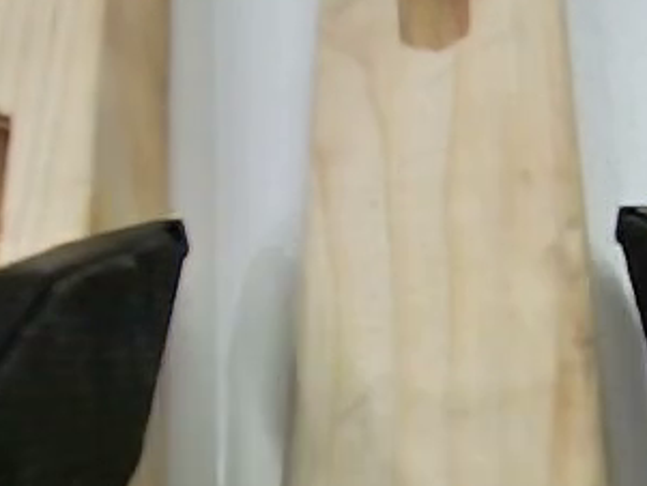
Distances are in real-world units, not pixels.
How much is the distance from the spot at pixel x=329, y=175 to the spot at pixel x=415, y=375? about 3.6 centimetres
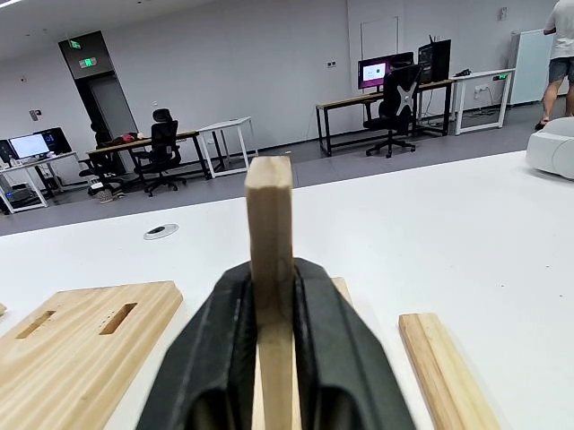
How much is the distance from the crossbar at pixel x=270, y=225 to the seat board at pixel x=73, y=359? about 20.6 centimetres
